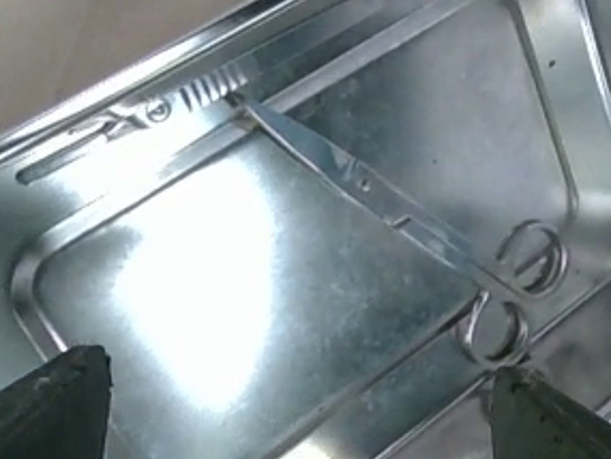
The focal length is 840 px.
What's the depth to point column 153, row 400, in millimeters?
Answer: ~226 millimeters
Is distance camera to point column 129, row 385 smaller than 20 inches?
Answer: yes
